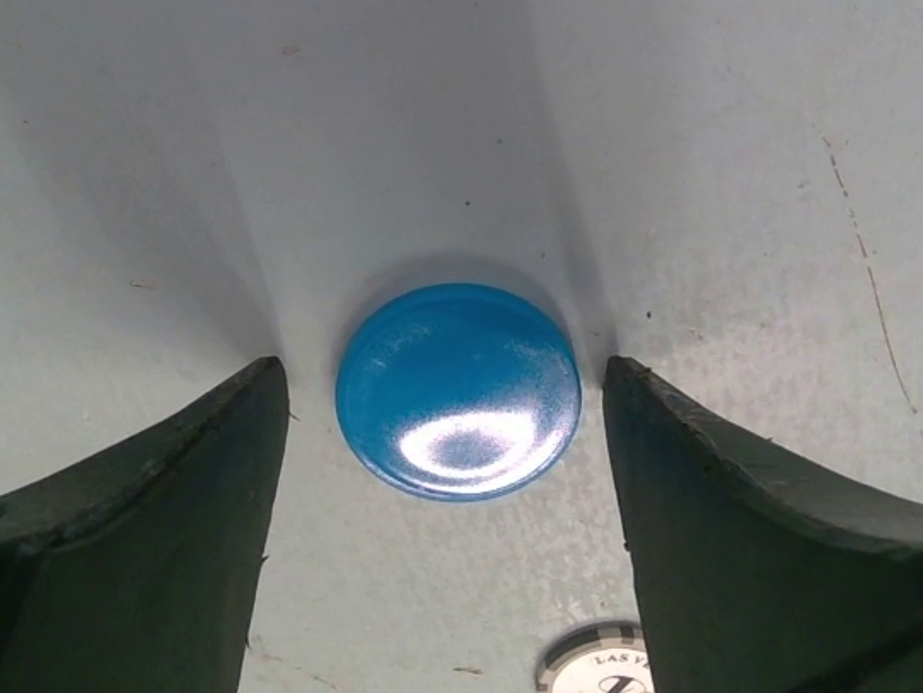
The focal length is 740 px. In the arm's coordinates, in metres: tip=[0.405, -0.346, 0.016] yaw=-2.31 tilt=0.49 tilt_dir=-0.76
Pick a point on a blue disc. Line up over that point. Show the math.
Blue disc: pixel (458, 391)
Spot straight below the gripper: (443, 372)
Offset right in the image ≈ 0.003 m
Offset up in the image ≈ -0.001 m
Image right, in the arm's axes = (cos(yaw), sin(yaw)) = (cos(-2.31), sin(-2.31)) = (-0.674, -0.739)
Image up, in the arm's axes = (-sin(yaw), cos(yaw)) = (0.739, -0.674)
Move = offset right × image right + offset up × image up = 0.003 × (-0.674, -0.739) + (-0.001) × (0.739, -0.674) = (-0.003, -0.002) m
Goal = tip + move = (0.405, -0.346) + (-0.003, -0.002) = (0.402, -0.348) m
Length of the move = √((-0.003)² + (-0.002)²) = 0.004 m
Lined up already (within 0.02 m)? 0.004 < 0.02, so yes
